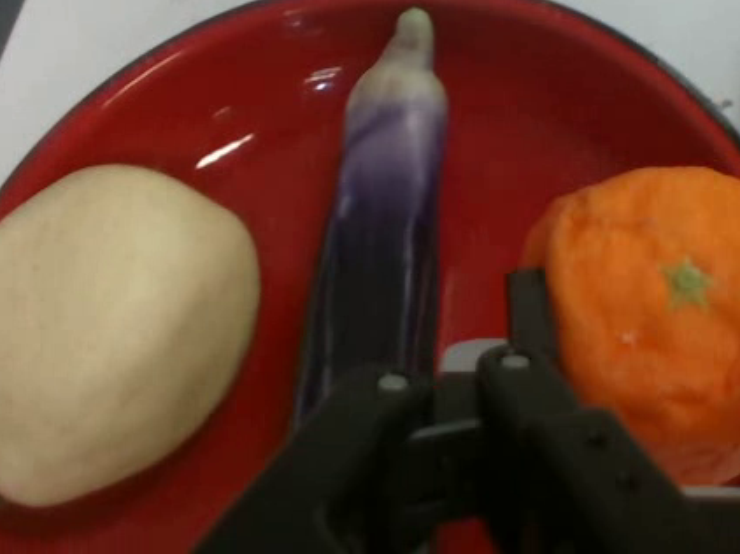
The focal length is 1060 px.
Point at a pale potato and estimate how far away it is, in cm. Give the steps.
Location: (93, 326)
Endpoints: (9, 504), (172, 179)
Size in the image = √((172 − 9)² + (504 − 179)²) = 364 px
True size ≈ 9.0 cm
Distance = focal length × true size / size in the image = 1060 × 9.0 / 364 = 26.2 cm
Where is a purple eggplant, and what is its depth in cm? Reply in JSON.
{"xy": [383, 223], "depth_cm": 28.8}
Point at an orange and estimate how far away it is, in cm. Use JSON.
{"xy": [674, 300], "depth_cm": 16.7}
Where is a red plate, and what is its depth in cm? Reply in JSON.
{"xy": [505, 92], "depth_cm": 32.4}
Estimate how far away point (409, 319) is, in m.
0.278
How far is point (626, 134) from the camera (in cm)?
30.5
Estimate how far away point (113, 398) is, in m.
0.257
